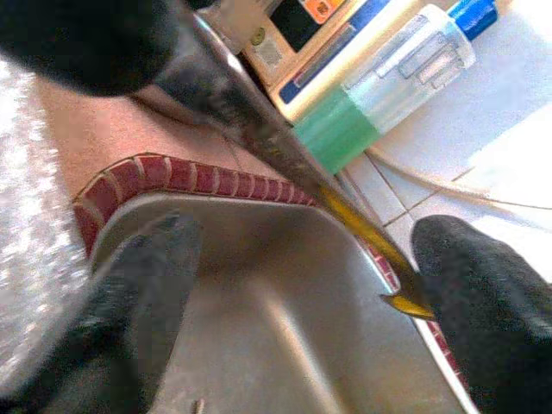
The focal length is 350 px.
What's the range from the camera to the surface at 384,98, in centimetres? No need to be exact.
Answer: 28 centimetres
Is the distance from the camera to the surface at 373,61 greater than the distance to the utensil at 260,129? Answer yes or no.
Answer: yes
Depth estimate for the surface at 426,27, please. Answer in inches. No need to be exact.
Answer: 10 inches
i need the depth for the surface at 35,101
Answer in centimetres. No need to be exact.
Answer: 12 centimetres
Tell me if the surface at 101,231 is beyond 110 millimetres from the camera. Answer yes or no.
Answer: yes
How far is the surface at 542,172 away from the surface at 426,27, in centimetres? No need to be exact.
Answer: 23 centimetres
